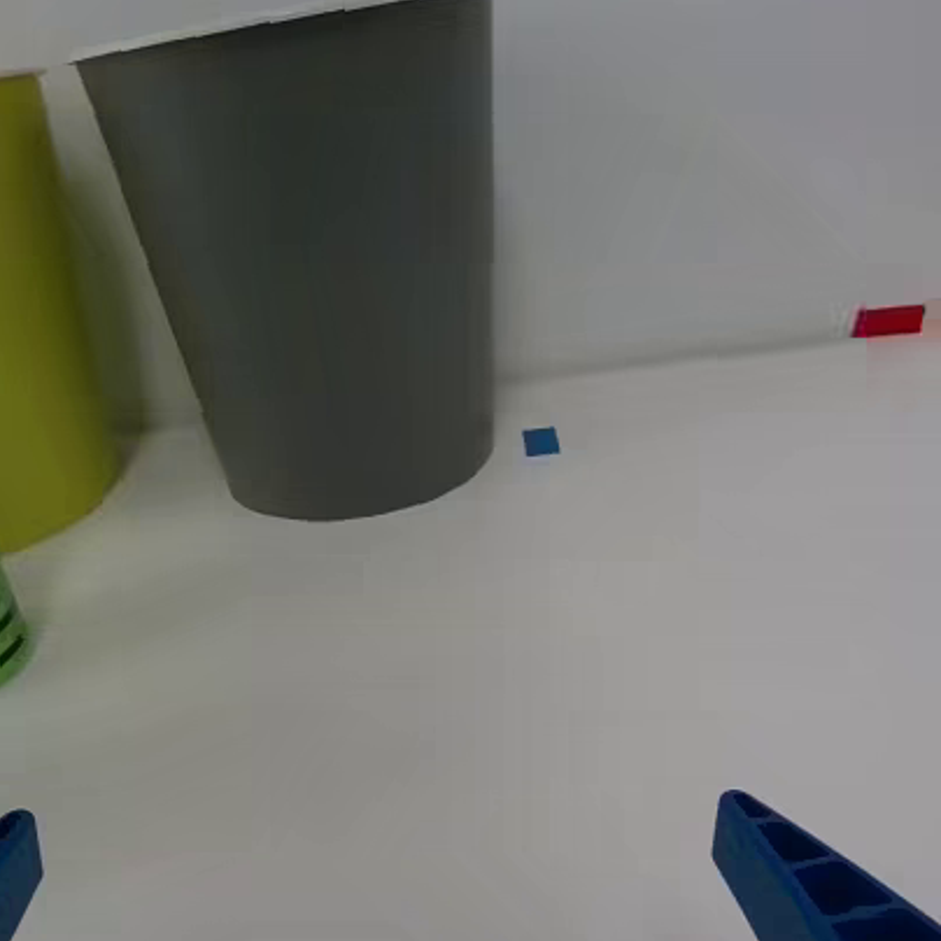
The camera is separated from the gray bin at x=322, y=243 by 402 mm.
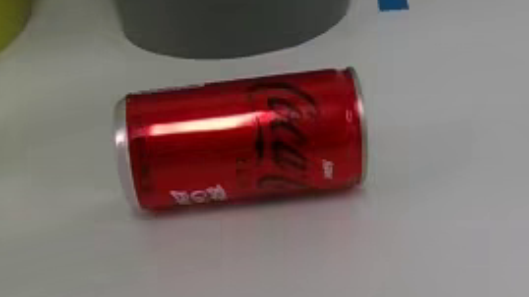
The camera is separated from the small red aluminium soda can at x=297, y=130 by 319 mm.
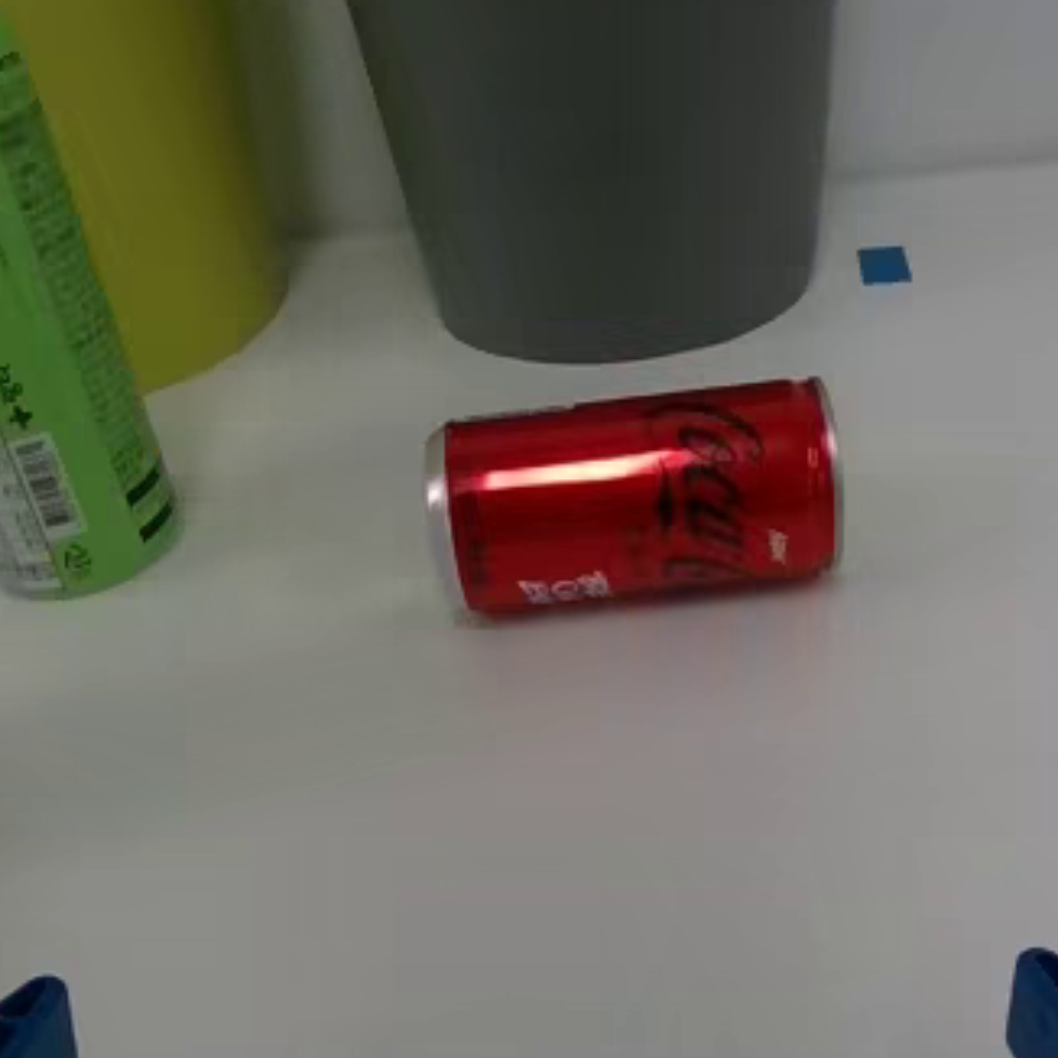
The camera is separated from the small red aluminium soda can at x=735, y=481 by 319 mm.
